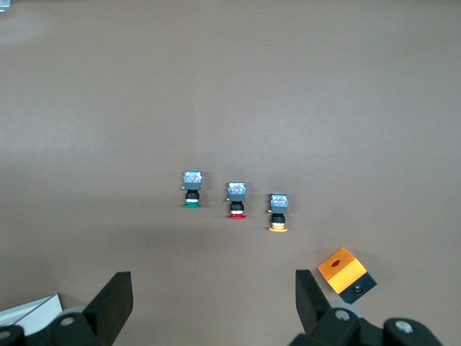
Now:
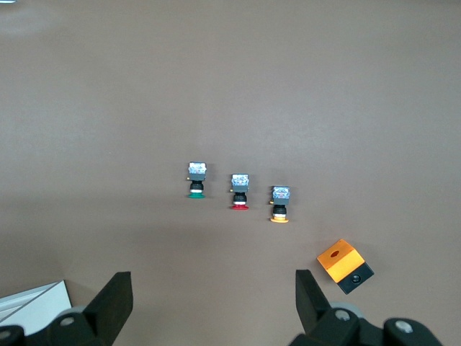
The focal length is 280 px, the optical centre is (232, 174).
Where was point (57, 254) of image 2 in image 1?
[51, 267]
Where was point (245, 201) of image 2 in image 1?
[242, 210]
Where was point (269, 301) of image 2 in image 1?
[268, 312]
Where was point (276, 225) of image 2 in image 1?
[275, 234]
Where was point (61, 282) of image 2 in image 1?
[55, 296]
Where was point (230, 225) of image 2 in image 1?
[227, 235]
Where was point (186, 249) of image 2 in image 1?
[182, 260]
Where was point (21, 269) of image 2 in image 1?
[14, 282]
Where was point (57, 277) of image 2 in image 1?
[50, 290]
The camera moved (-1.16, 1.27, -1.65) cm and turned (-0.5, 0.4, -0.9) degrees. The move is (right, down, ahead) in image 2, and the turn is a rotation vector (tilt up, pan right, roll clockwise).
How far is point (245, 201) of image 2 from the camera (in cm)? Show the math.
Same point in image 1: (242, 210)
Lens distortion: small
With the camera's turn undone = (242, 210) rotated by (0.5, -0.4, 0.9) degrees = (239, 208)
Parallax in y = 208 - 201 = 7 px, too small to triangulate
Depth by eye ~ 59.7 cm
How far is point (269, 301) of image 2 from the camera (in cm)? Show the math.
Same point in image 1: (268, 312)
Lens distortion: small
With the camera's turn undone = (268, 312) rotated by (0.5, -0.4, 0.9) degrees = (264, 309)
Parallax in y = 309 - 301 = 8 px, too small to triangulate
Depth by eye ~ 63.5 cm
